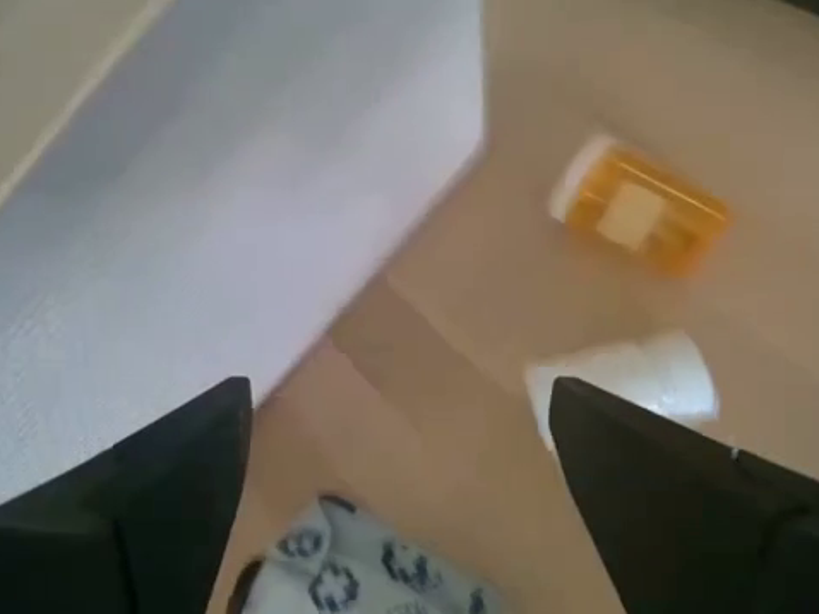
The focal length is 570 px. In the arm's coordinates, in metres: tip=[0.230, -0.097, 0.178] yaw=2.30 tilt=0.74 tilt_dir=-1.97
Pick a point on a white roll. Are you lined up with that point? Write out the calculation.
White roll: at (629, 378)
Spot straight below the gripper: (508, 448)
Gap right in the image ~ 0.054 m
Gap up in the image ~ 0.026 m
Image right, in the arm's axes = (cos(yaw), sin(yaw)) = (cos(2.30), sin(2.30)) = (-0.666, 0.746)
Image up, in the arm's axes = (-sin(yaw), cos(yaw)) = (-0.746, -0.666)
Move = gap right * image right + gap up * image up = 0.054 * (-0.666, 0.746) + 0.026 * (-0.746, -0.666) = (-0.055, 0.023) m
New position = tip + move = (0.230, -0.097) + (-0.055, 0.023) = (0.175, -0.074) m
Distance to move = sqrt((-0.055)**2 + 0.023**2) = 0.060 m
Lined up (within 0.02 m)? 0.060 >= 0.02, so no
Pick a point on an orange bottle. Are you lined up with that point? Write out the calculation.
Orange bottle: at (641, 208)
Spot straight below the gripper: (508, 448)
Gap right in the image ~ 0.072 m
Gap up in the image ~ 0.107 m
Image right, in the arm's axes = (cos(yaw), sin(yaw)) = (cos(2.30), sin(2.30)) = (-0.666, 0.746)
Image up, in the arm's axes = (-sin(yaw), cos(yaw)) = (-0.746, -0.666)
Move = gap right * image right + gap up * image up = 0.072 * (-0.666, 0.746) + 0.107 * (-0.746, -0.666) = (-0.128, -0.018) m
New position = tip + move = (0.230, -0.097) + (-0.128, -0.018) = (0.102, -0.115) m
Distance to move = sqrt((-0.128)**2 + (-0.018)**2) = 0.129 m
Lined up (within 0.02 m)? 0.129 >= 0.02, so no
